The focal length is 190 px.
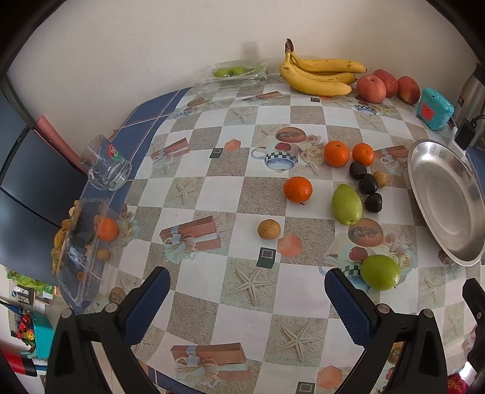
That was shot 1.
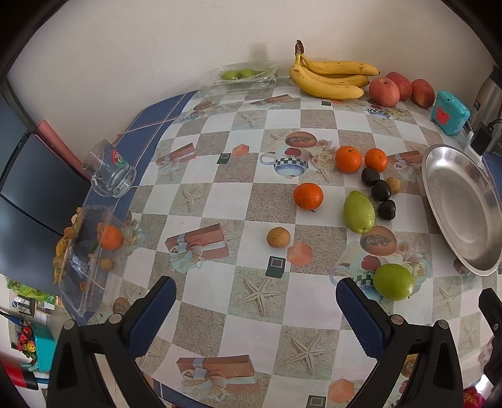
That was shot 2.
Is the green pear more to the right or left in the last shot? Right
